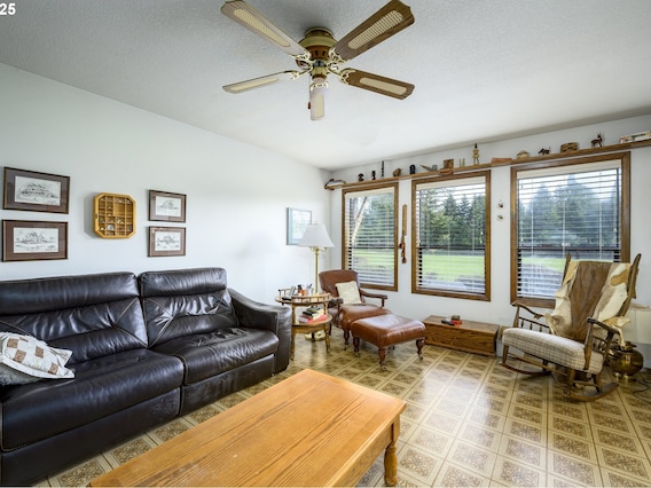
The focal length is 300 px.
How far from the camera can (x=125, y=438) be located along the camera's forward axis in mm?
2072

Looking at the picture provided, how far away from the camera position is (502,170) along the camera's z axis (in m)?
3.94

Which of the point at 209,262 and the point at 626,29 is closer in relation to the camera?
the point at 626,29

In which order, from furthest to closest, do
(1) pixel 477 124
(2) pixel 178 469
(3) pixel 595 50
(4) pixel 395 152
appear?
(4) pixel 395 152 → (1) pixel 477 124 → (3) pixel 595 50 → (2) pixel 178 469

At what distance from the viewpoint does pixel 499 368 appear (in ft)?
10.8

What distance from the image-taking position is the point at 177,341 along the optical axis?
2.78 meters

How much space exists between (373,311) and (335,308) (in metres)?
0.59

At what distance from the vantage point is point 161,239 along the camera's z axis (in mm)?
3329

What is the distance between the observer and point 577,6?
5.57 ft

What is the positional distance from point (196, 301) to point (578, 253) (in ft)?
14.4

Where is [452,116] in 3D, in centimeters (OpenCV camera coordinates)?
(136, -137, 322)

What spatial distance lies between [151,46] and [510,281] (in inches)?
174

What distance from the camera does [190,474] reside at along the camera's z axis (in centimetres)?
126

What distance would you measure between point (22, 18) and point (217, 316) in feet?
8.74

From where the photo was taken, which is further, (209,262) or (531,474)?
(209,262)

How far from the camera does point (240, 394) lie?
275cm

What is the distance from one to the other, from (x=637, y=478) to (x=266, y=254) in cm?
402

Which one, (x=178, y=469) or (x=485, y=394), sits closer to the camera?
(x=178, y=469)

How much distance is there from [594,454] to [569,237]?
8.09 feet

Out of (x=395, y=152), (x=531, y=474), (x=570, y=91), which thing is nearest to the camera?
(x=531, y=474)

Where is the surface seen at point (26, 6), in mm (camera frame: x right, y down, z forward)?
(-1731, -1379, 1784)

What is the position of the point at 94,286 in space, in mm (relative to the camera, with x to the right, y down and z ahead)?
(-1966, 367, 2611)

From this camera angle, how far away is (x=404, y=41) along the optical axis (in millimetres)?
2020
